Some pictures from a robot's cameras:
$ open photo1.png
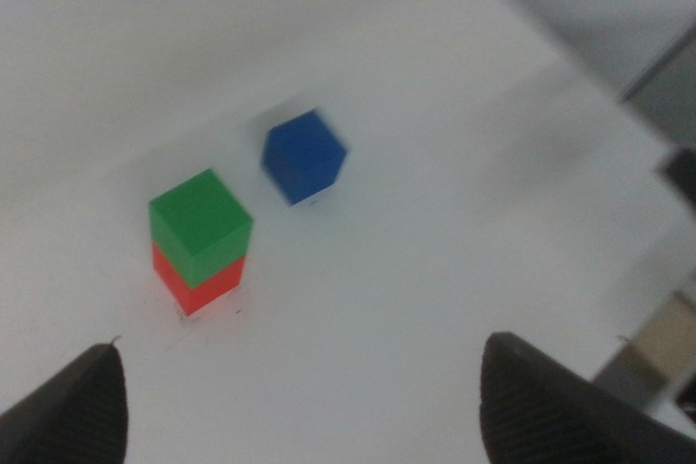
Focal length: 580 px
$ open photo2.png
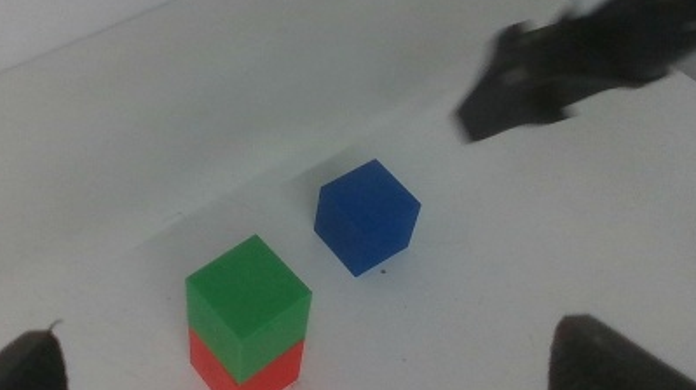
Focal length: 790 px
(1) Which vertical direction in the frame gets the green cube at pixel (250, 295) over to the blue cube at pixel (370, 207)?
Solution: Up.
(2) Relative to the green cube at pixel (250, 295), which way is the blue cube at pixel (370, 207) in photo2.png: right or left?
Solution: Right.
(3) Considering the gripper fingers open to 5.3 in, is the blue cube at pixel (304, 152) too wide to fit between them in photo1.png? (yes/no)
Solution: No.
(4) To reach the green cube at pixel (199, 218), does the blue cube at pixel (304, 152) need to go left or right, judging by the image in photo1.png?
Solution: Left.
